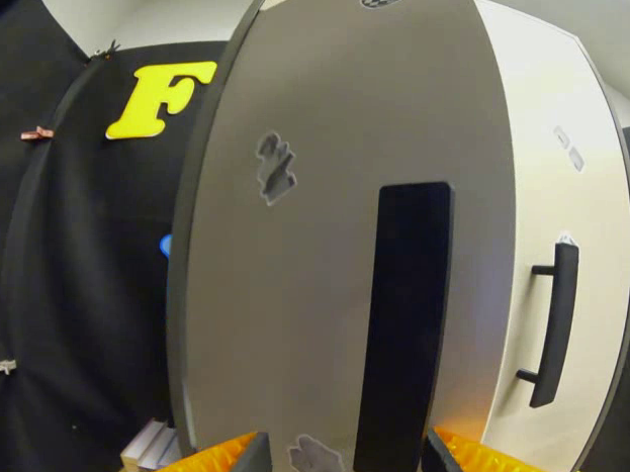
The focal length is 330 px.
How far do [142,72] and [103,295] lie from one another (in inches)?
32.36

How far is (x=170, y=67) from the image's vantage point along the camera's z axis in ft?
2.903

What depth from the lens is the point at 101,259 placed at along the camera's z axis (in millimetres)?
713

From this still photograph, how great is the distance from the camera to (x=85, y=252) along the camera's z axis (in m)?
0.701

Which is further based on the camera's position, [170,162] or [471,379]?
[170,162]

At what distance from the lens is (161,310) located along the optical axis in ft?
2.407

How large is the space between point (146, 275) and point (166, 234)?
0.419 feet

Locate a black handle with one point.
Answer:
[401,331]

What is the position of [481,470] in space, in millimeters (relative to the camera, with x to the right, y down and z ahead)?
(58, 92, 74)

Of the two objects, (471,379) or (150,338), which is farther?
(150,338)

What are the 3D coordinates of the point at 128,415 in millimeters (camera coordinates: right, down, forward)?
(-526, 516, 638)

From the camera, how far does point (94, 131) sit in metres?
0.766

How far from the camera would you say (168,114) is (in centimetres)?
84.9

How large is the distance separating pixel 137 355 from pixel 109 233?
0.363 meters

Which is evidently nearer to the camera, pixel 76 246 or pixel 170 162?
pixel 76 246

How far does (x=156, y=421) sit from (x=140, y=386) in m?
0.220

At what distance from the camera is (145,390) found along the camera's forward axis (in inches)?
26.37

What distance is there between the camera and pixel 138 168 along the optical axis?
2.600ft
